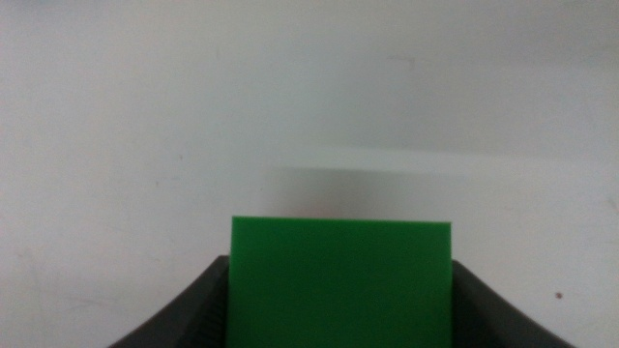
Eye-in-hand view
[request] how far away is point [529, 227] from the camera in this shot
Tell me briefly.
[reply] Somewhere near 241 mm.
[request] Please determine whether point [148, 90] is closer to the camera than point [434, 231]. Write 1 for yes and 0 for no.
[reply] 0
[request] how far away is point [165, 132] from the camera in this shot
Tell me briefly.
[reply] 253 mm or so.
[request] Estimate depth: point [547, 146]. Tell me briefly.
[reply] Close to 248 mm.
